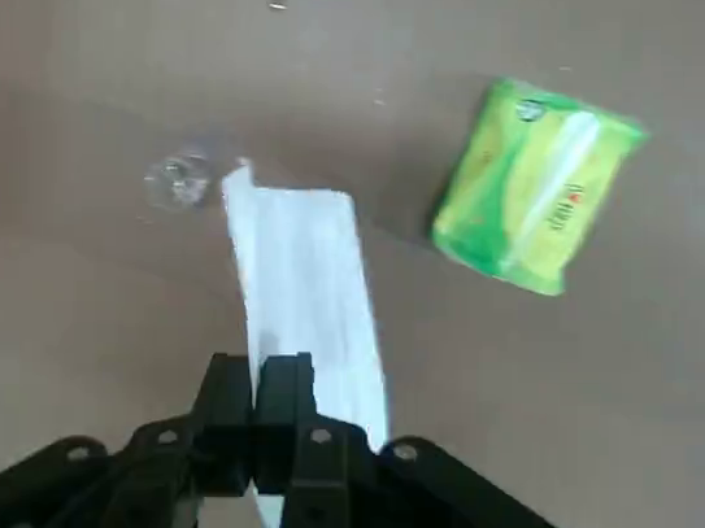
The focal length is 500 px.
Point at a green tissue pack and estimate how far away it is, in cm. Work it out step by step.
Location: (542, 161)
Edge pixels: (498, 276), (573, 100)
Size in the image = sqrt((573 - 498)^2 + (276 - 100)^2) = 191 px
Actual size: about 12.7 cm
Depth = focal length * actual size / size in the image = 500 * 12.7 / 191 = 33.2 cm
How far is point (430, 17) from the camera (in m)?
0.37
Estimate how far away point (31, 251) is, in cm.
44.1
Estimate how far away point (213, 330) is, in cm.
44.6
